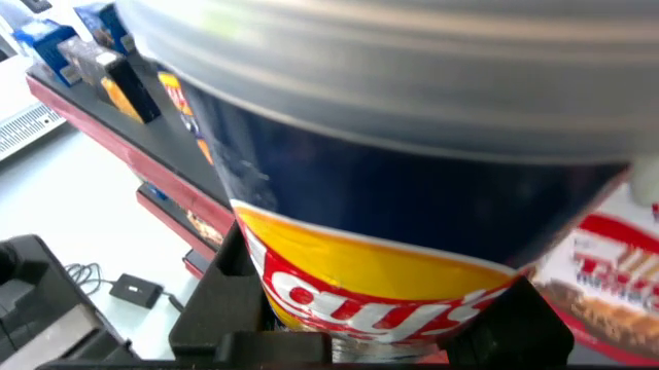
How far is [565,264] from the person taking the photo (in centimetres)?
21.7

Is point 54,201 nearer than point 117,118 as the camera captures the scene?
No

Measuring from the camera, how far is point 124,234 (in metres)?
1.63

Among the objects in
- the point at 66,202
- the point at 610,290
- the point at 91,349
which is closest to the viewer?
the point at 610,290

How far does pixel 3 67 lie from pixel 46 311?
2339 mm

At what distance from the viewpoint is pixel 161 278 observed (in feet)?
4.71

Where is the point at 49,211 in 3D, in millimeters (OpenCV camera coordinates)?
(-1549, 147, 1839)

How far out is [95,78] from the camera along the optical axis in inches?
21.72

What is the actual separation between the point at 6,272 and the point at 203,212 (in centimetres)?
31.4

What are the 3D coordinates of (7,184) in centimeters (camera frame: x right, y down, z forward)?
(-199.1, -0.2, 205.5)

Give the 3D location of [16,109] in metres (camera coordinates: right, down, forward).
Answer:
(-1.942, -0.470, 2.063)

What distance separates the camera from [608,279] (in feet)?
0.67

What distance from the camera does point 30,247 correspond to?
522 millimetres

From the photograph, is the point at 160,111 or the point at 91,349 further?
the point at 160,111

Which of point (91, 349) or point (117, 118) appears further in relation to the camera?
point (117, 118)

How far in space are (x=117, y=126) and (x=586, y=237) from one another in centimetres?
66.1

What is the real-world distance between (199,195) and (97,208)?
5.554ft

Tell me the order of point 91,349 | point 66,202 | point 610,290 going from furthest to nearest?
point 66,202, point 91,349, point 610,290

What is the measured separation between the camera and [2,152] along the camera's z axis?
2.08 meters

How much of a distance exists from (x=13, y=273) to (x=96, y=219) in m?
1.45

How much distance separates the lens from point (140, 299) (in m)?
1.39

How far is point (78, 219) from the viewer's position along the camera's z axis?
175.6 cm

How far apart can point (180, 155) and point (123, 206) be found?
4.944ft
